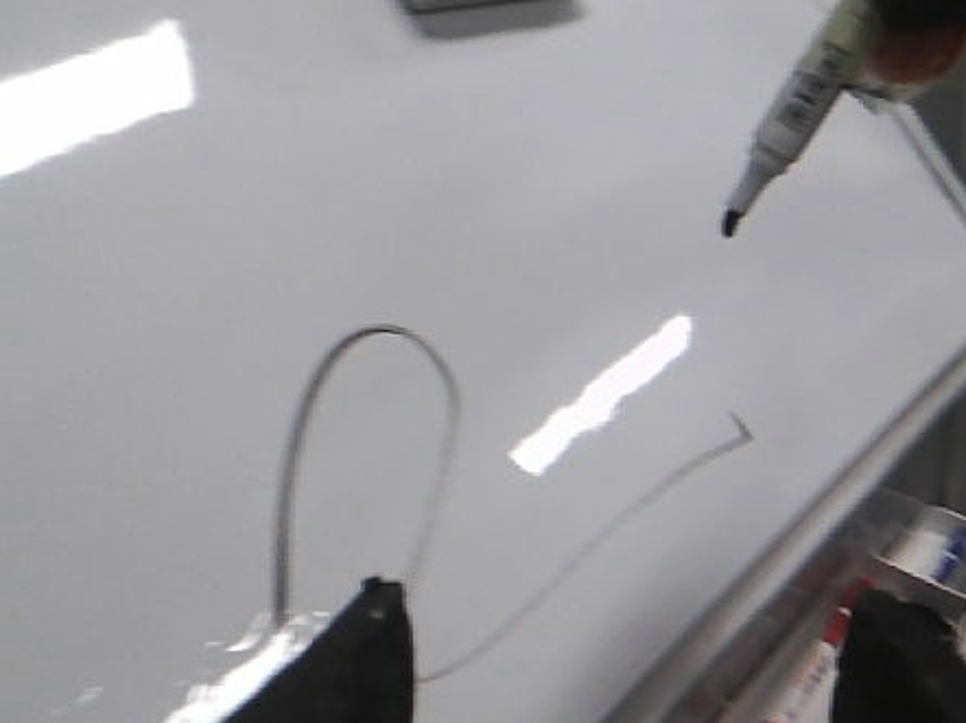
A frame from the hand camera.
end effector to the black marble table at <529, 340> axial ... No black marble table visible
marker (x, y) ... <803, 79>
